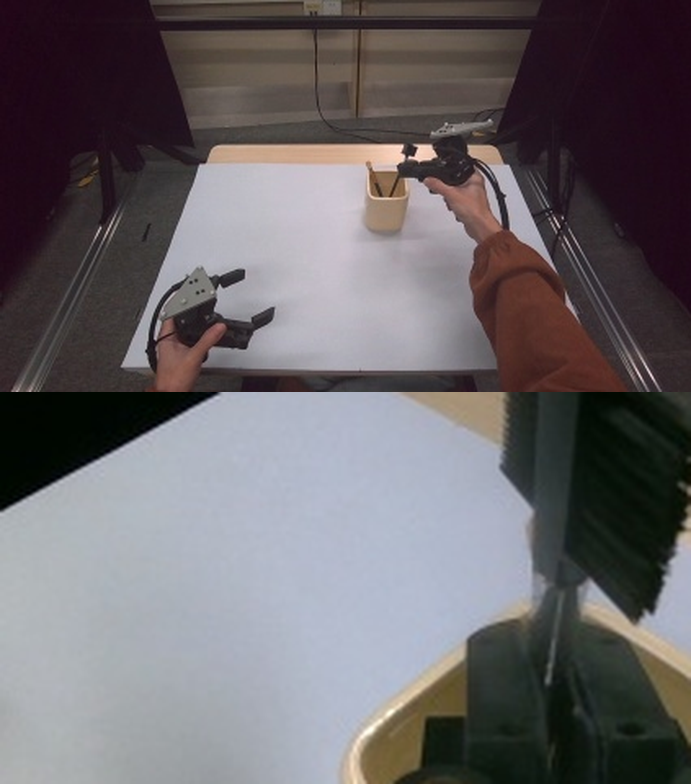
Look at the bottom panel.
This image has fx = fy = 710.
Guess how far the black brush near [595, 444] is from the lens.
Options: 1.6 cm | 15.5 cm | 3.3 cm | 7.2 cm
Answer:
7.2 cm
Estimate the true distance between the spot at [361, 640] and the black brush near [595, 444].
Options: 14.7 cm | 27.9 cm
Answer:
27.9 cm
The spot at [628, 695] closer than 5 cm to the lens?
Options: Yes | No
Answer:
No
